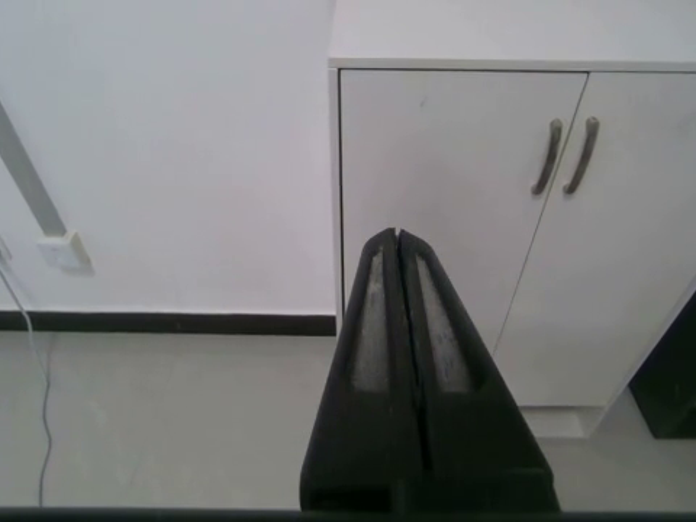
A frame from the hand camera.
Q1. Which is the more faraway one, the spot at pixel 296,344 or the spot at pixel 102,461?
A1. The spot at pixel 296,344.

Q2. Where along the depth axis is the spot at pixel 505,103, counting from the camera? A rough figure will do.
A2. 464 mm.

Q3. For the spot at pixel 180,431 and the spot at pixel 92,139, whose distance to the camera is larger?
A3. The spot at pixel 180,431.

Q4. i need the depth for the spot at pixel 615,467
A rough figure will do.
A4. 923 mm.

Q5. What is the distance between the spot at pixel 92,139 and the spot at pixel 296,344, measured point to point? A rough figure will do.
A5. 602 mm.

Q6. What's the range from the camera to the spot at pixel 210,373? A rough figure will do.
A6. 1073 mm.

